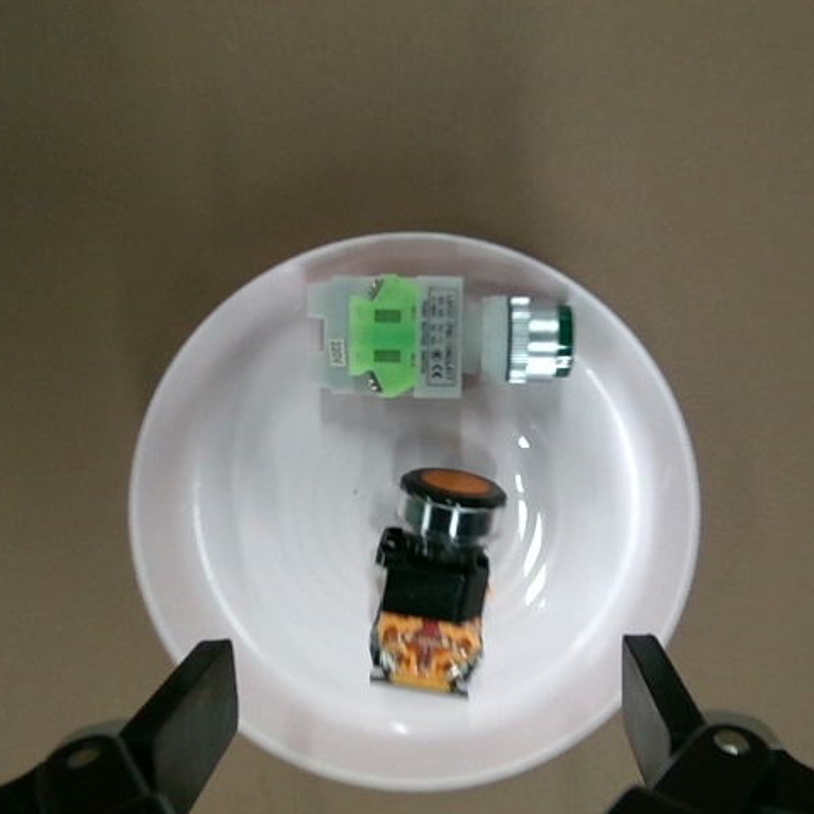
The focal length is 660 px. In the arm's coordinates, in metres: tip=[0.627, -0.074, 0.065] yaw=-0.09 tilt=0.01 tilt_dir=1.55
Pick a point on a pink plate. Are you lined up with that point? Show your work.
Pink plate: at (231, 509)
Where the gripper would land: (437, 581)
Gap right in the image: about -0.073 m
Gap up in the image: about 0.019 m
Image right, in the arm's axes = (cos(yaw), sin(yaw)) = (cos(-0.09), sin(-0.09)) = (0.996, -0.090)
Image up, in the arm's axes = (-sin(yaw), cos(yaw)) = (0.090, 0.996)
Move = gap right * image right + gap up * image up = -0.073 * (0.996, -0.090) + 0.019 * (0.090, 0.996) = (-0.071, 0.025) m
Goal = tip + move = (0.627, -0.074) + (-0.071, 0.025) = (0.556, -0.049) m
Distance to move = sqrt((-0.071)^2 + 0.025^2) = 0.075 m
Lined up (within 0.02 m)? 0.075 >= 0.02, so no
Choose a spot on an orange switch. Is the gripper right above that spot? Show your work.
Orange switch: at (440, 577)
Where the gripper would land: (437, 581)
Gap right in the image: about 0.001 m
Gap up in the image: about 0.001 m
Image right, in the arm's axes = (cos(yaw), sin(yaw)) = (cos(-0.09), sin(-0.09)) = (0.996, -0.090)
Image up, in the arm's axes = (-sin(yaw), cos(yaw)) = (0.090, 0.996)
Move = gap right * image right + gap up * image up = 0.001 * (0.996, -0.090) + 0.001 * (0.090, 0.996) = (0.001, 0.001) m
Goal = tip + move = (0.627, -0.074) + (0.001, 0.001) = (0.628, -0.073) m
Distance to move = sqrt(0.001^2 + 0.001^2) = 0.001 m
Lined up (within 0.02 m)? 0.001 < 0.02, so yes
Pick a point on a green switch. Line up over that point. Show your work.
Green switch: at (434, 340)
Where the gripper would land: (437, 581)
Gap right in the image: about 0.001 m
Gap up in the image: about 0.076 m
Image right, in the arm's axes = (cos(yaw), sin(yaw)) = (cos(-0.09), sin(-0.09)) = (0.996, -0.090)
Image up, in the arm's axes = (-sin(yaw), cos(yaw)) = (0.090, 0.996)
Move = gap right * image right + gap up * image up = 0.001 * (0.996, -0.090) + 0.076 * (0.090, 0.996) = (0.008, 0.076) m
Goal = tip + move = (0.627, -0.074) + (0.008, 0.076) = (0.635, 0.002) m
Distance to move = sqrt(0.008^2 + 0.076^2) = 0.076 m
Lined up to begin with (within 0.02 m)? 0.076 >= 0.02, so no
